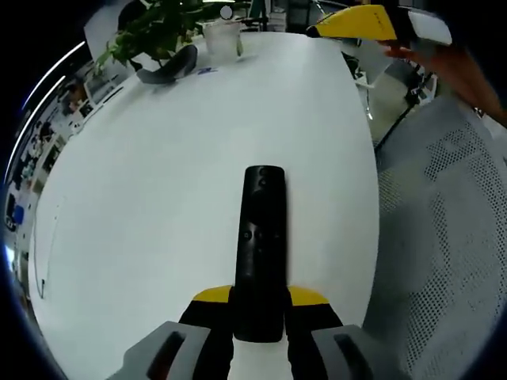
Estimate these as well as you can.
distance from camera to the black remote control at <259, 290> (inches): 4.0
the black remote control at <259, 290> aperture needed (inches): 1.4
